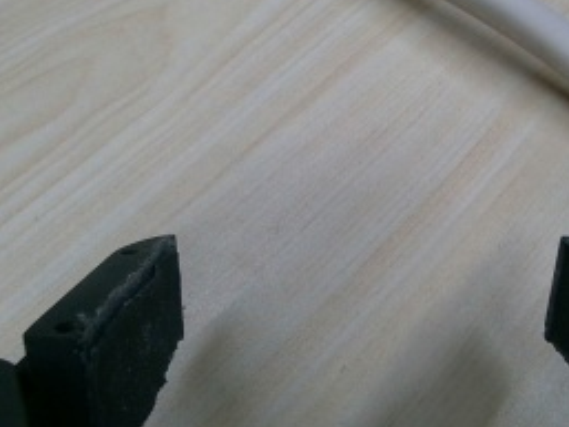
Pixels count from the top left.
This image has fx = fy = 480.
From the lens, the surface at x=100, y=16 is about 0.17 metres away.
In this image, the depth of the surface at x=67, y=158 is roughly 0.14 metres.
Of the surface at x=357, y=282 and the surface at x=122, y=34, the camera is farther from the surface at x=122, y=34.
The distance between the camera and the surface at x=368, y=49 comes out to 0.15 metres.
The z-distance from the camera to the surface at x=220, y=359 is 0.11 metres.
